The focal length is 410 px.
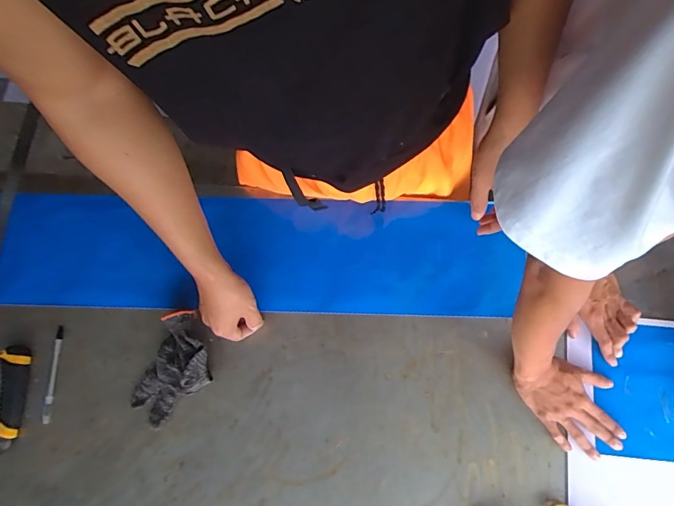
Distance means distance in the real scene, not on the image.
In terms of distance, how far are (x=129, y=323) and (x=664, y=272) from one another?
2.873ft

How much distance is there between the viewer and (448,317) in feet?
2.08

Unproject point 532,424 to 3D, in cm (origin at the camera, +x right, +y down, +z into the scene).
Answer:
(29.6, 26.0, 57.6)

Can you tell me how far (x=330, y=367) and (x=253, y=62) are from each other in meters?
0.45

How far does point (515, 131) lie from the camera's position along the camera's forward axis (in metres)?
0.45

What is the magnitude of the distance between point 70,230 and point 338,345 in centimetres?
51.2

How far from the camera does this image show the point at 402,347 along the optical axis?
624 millimetres

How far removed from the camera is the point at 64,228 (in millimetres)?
753

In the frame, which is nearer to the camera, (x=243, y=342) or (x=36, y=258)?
(x=243, y=342)

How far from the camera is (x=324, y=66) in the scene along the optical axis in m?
0.34

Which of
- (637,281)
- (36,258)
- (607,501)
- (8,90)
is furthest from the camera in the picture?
(8,90)

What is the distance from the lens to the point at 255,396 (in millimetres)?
621

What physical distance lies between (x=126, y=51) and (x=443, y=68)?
27.8 cm

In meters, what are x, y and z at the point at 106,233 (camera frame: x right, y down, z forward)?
(-0.398, -0.030, 0.747)

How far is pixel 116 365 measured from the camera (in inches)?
25.76

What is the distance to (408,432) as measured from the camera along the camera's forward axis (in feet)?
1.93

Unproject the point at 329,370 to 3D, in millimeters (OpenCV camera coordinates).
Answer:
(-10, 184, 622)

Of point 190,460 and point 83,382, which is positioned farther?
point 83,382

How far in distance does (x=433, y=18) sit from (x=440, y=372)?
0.47 meters

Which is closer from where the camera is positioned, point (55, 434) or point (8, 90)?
point (55, 434)

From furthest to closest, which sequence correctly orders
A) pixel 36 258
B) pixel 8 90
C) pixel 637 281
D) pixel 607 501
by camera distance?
pixel 8 90 > pixel 36 258 > pixel 637 281 > pixel 607 501

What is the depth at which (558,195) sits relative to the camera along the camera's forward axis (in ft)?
0.93

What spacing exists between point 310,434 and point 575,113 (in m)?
0.53
